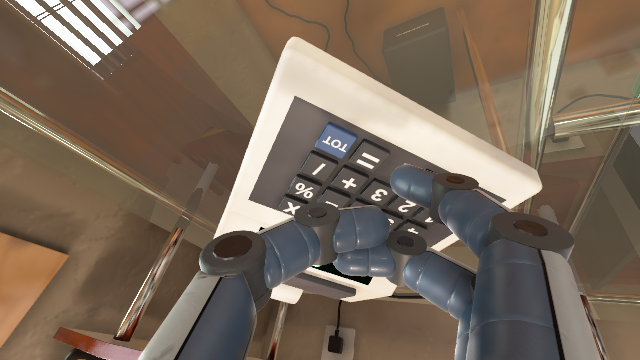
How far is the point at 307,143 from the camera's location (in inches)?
6.66

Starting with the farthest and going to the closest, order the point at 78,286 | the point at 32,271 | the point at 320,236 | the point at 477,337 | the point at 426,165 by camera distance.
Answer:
the point at 78,286 → the point at 32,271 → the point at 426,165 → the point at 320,236 → the point at 477,337

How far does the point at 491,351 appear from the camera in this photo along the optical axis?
4.2cm

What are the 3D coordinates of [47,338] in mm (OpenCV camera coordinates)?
(-399, 232, 375)

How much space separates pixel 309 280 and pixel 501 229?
223 millimetres

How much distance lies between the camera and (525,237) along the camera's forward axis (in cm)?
6.5

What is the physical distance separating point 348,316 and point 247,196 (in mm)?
599

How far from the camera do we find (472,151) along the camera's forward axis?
6.47 inches

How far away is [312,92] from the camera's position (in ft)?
0.48

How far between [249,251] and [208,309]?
0.02m

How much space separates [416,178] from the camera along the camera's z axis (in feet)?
0.35

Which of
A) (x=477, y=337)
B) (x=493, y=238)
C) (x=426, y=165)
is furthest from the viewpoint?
(x=426, y=165)

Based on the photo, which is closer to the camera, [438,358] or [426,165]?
[426,165]

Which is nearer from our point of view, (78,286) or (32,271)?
(32,271)

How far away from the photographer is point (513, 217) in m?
0.07

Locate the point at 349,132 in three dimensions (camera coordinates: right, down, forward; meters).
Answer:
(0.018, -0.029, 0.158)

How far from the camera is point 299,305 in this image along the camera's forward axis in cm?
76.2

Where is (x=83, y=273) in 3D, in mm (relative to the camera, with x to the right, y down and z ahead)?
(-387, 153, 419)

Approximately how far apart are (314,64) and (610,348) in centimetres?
69.9

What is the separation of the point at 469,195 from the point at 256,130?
0.421 feet

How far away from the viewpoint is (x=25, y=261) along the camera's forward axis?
35.3cm

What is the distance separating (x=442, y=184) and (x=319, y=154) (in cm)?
9.1
